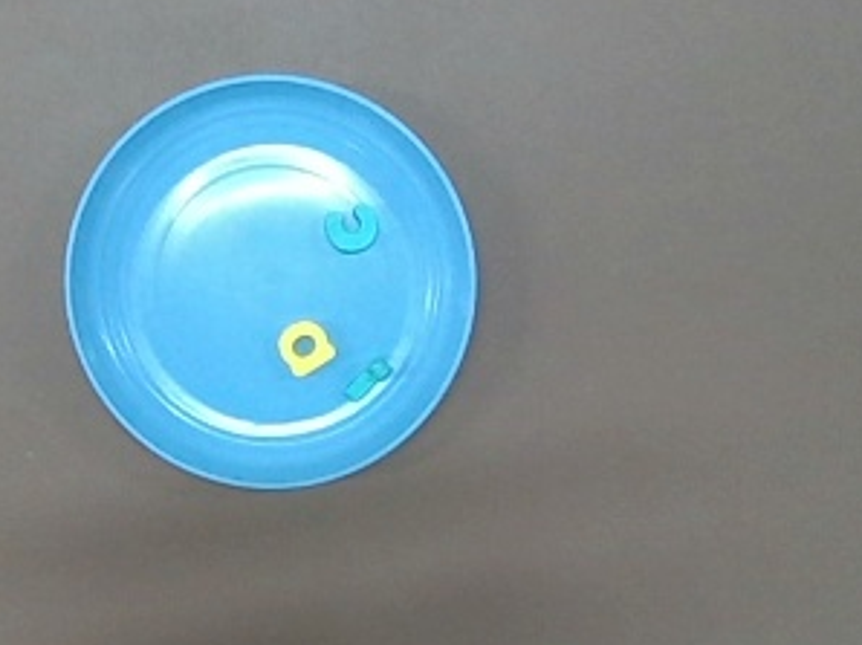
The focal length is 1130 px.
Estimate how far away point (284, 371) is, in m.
0.56
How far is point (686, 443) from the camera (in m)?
0.58
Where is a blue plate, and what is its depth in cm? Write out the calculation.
Position in the image: (172, 299)
Endpoints: (271, 76), (271, 490)
Size in pixels = 490 - 76 = 414 px
Real size ~ 19.9 cm
Depth = focal length * real size / size in pixels = 1130 * 19.9 / 414 = 54.3 cm
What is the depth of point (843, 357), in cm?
57.5
